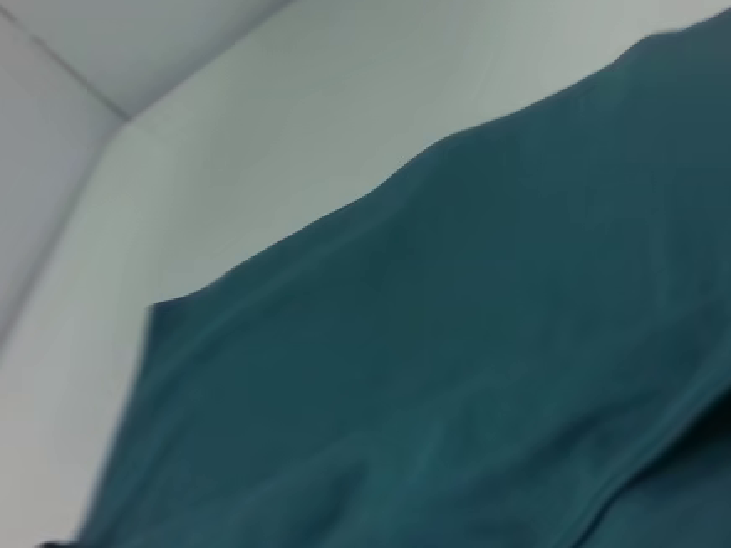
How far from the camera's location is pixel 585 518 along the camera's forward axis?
0.37 m

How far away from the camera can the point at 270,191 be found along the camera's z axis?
2.537 feet

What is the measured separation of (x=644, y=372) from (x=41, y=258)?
82.2 centimetres

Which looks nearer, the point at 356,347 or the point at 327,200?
the point at 356,347

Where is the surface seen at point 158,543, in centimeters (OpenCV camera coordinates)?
(-11.7, 15.3, 57.9)

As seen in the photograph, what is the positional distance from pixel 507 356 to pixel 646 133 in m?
0.13

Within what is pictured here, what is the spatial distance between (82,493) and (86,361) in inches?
6.49

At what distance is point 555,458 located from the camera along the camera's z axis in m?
0.41

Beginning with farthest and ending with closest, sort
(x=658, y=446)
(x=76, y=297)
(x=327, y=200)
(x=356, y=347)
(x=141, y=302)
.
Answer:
(x=76, y=297)
(x=141, y=302)
(x=327, y=200)
(x=356, y=347)
(x=658, y=446)

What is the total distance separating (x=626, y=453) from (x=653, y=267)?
0.352 feet

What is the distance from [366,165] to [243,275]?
0.385ft

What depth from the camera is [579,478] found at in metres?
0.39

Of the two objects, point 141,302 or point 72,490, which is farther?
point 141,302

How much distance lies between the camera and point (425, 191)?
0.61m

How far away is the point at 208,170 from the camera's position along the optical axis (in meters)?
0.90

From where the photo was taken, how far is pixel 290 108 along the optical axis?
2.804ft

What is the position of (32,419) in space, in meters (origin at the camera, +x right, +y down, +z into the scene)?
(-0.274, 0.120, 0.833)

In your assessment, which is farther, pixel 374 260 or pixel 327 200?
pixel 327 200

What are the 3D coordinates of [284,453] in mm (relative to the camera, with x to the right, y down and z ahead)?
(-43, 95, 543)

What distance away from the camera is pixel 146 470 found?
641 mm

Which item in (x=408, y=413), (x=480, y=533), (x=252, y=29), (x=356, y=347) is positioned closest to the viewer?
(x=480, y=533)

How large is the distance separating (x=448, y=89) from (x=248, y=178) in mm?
218

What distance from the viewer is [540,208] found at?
51.5cm
